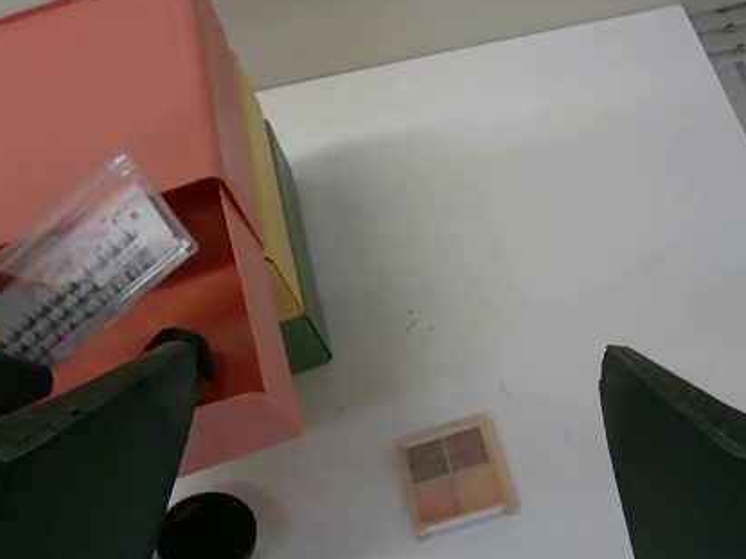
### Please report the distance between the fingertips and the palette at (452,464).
33.7 cm

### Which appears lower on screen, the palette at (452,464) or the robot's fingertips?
the palette at (452,464)

